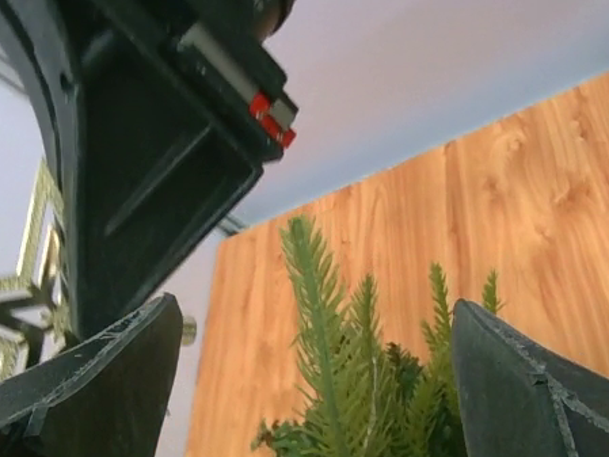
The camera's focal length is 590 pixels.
Given pixel (541,201) and pixel (151,313), return the one closer to the camera. Pixel (151,313).
Where along the depth axis is pixel (194,84), counting from the camera? Approximately 18.3 cm.
Does pixel (512,285) appear deeper in the image than pixel (86,281)? Reply YES or NO. YES.
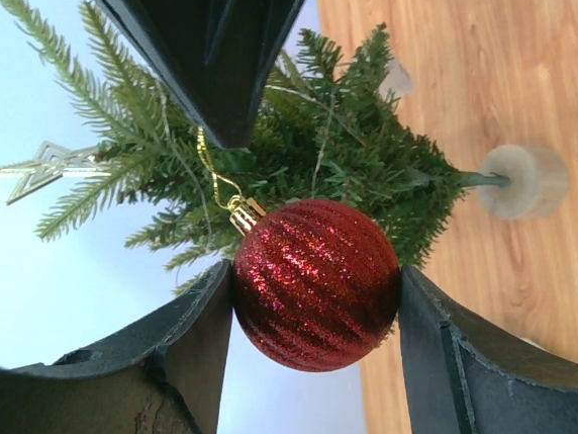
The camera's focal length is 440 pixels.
Given pixel (490,369) and pixel (329,385), return the one closer to the camera. Pixel (490,369).
Where along the depth axis is pixel (67,120), counting from the camera? Approximately 62.7 cm.
Does pixel (508,378) appear deeper in the image than pixel (410,315)? Reply YES or NO. NO.
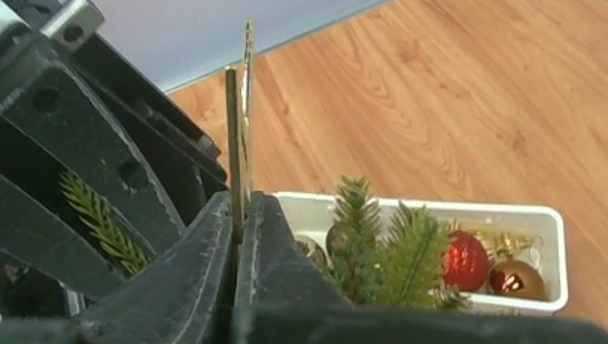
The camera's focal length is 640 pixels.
Given pixel (514,110) and pixel (222,42), return the one closer to the camera. Pixel (514,110).
Where along the depth axis is pixel (592,55), counting from the camera? Approximately 76.1 cm.
Does pixel (510,252) appear deeper in the image than pixel (40,67)? Reply YES or NO. YES.
